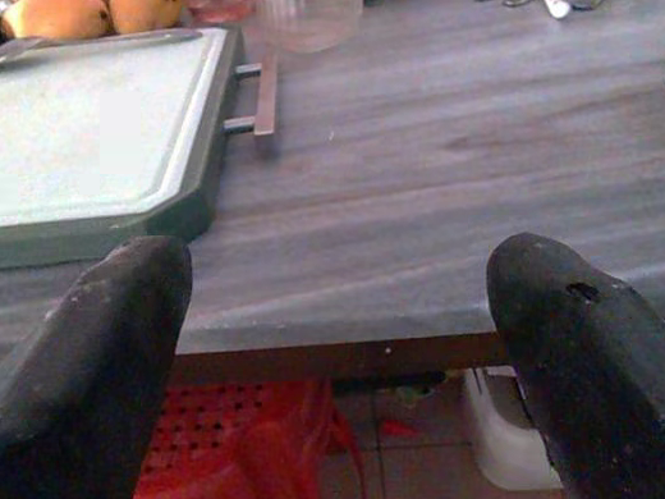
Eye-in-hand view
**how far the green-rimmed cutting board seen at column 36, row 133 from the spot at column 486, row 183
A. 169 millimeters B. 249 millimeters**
B

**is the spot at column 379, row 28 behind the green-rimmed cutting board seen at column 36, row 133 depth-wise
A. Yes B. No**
A

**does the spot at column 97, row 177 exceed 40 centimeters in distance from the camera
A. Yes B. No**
B

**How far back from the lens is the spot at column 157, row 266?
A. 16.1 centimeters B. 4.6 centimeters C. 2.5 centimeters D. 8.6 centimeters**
D

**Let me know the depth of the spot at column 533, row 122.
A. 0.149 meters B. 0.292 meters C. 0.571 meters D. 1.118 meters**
B

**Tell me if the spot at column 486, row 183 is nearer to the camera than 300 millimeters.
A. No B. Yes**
B

